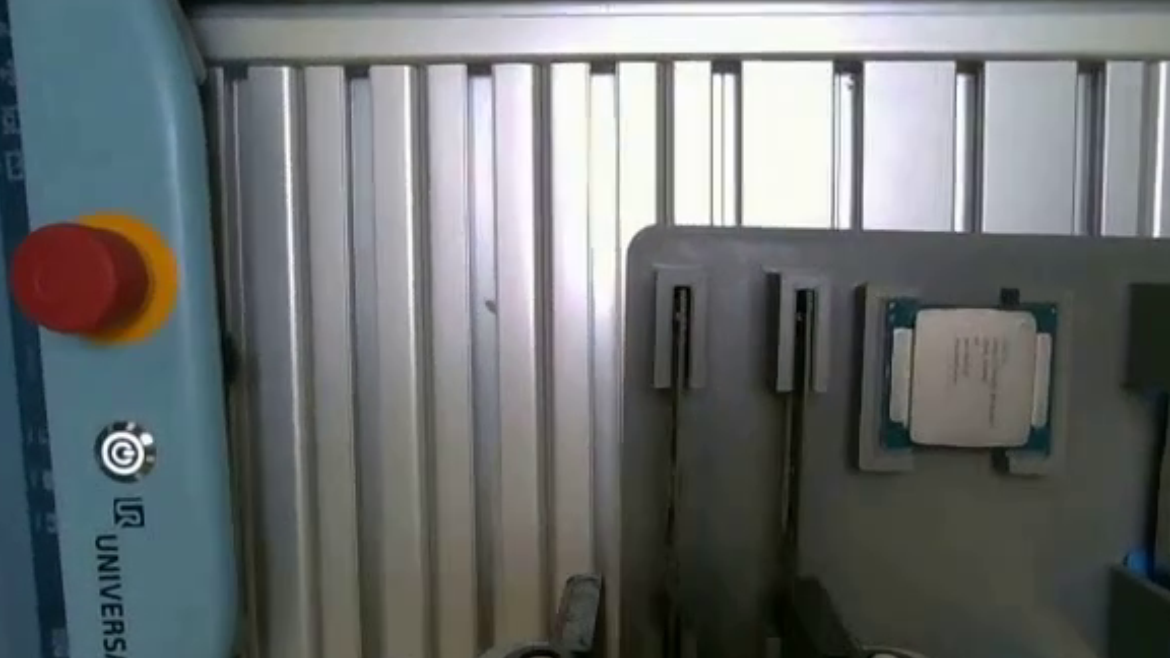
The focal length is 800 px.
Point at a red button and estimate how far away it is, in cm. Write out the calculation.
Position in the image: (78, 279)
Edges: (79, 224), (79, 332)
Size in the image = 332 - 224 = 108 px
Real size ≈ 2.8 cm
Distance = focal length × real size / size in the image = 800 × 2.8 / 108 = 20.7 cm
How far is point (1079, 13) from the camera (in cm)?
25.7
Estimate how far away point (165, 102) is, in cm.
21.8
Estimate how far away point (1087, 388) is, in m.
0.257
